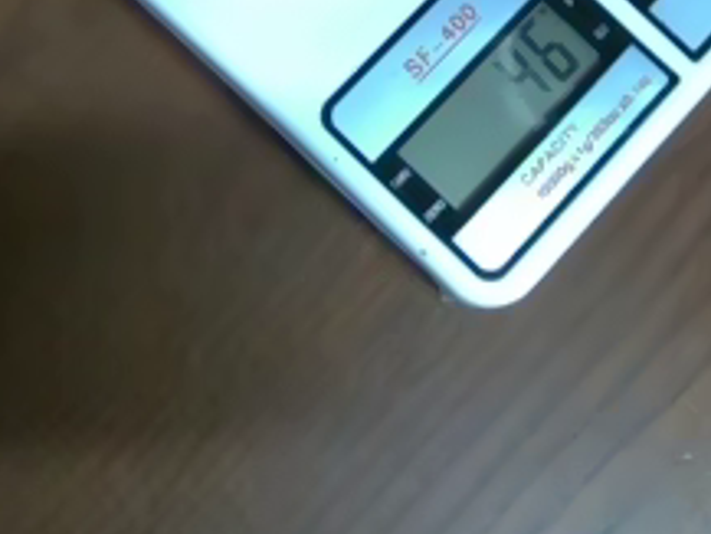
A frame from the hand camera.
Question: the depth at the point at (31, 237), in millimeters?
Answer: The point at (31, 237) is at a depth of 248 millimeters.

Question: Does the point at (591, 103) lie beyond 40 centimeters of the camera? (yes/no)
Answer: No.

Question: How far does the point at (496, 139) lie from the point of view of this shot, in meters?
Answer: From the lens, the point at (496, 139) is about 0.245 meters away.

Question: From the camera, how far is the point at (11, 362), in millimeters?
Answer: The camera sees the point at (11, 362) at a depth of 243 millimeters.

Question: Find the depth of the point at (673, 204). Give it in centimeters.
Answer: In this image, the depth of the point at (673, 204) is roughly 26.3 centimeters.

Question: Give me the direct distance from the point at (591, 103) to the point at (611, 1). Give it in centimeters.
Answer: From the point at (591, 103) to the point at (611, 1) it is 2.6 centimeters.

